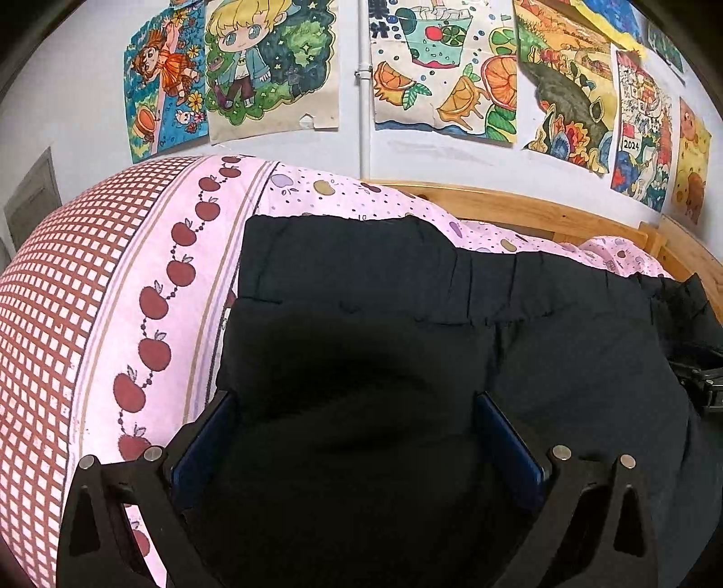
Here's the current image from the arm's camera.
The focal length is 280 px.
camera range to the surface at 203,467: 74 mm
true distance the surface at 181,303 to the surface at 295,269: 66 mm
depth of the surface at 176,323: 121 mm
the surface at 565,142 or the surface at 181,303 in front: the surface at 181,303
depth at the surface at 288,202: 195 mm
